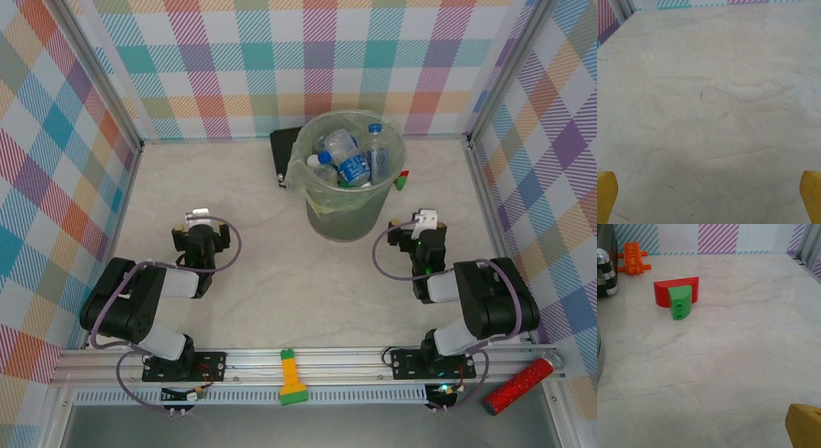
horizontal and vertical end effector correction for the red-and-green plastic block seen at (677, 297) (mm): left: 14 and up: 18
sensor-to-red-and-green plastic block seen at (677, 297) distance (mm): 238
